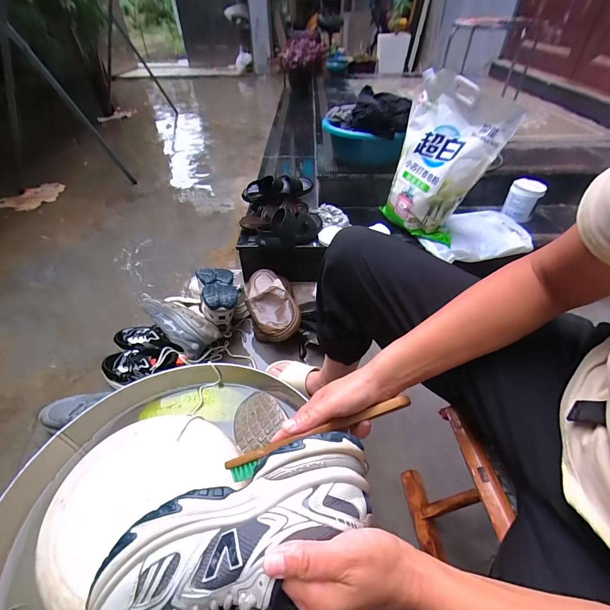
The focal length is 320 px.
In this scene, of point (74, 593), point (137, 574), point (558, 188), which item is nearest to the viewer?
point (137, 574)

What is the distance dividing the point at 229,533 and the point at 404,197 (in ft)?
3.37

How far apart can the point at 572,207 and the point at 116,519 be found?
1.68 meters

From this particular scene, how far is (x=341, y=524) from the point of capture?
0.27m

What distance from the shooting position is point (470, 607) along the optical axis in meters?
0.23

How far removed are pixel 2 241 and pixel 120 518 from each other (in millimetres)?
1539

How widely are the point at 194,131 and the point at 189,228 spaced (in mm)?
1428

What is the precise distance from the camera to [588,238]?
267mm

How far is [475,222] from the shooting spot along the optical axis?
1.18 m

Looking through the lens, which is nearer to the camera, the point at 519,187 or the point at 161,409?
the point at 161,409

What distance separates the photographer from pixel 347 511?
0.28 meters

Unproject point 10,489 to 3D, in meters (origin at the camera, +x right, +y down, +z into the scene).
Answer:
(-0.507, 0.317, 0.550)

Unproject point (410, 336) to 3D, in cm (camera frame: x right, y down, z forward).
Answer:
(12.4, 3.7, 37.3)

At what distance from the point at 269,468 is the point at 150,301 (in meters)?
0.76

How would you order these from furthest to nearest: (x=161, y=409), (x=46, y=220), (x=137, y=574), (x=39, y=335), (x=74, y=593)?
1. (x=46, y=220)
2. (x=39, y=335)
3. (x=161, y=409)
4. (x=74, y=593)
5. (x=137, y=574)

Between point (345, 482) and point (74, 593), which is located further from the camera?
point (74, 593)

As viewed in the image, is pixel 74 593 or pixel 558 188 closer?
pixel 74 593

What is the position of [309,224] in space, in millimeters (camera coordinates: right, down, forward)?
(15, -278, 1110)

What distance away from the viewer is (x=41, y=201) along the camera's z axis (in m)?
1.66

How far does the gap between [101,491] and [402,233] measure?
42.09 inches

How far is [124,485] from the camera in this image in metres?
0.52

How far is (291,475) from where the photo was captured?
0.30 m

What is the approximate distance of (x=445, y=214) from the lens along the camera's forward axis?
3.411 feet
